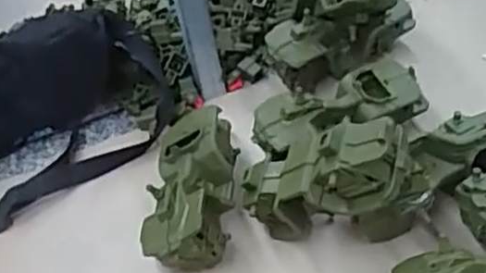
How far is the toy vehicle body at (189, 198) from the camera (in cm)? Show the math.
Opposite edges: (207, 105), (184, 270)
Actual span ≈ 16.5 cm
Apparent span = √((207 − 184)² + (270 − 105)²) = 167 px
Focal length ≈ 690 px
Depth = focal length × actual span / apparent span = 690 × 16.5 / 167 = 68.2 cm
